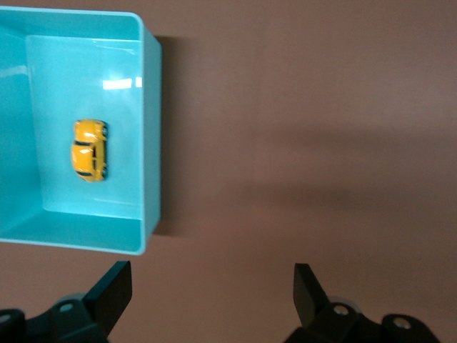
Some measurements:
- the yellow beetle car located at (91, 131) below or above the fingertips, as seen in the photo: above
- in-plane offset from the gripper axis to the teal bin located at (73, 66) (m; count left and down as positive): [0.24, -0.21]
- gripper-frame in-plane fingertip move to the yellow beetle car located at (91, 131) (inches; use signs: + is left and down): [9, -4]
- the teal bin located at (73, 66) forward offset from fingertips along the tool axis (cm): 30
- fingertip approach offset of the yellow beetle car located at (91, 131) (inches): 12
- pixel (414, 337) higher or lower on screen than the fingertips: lower
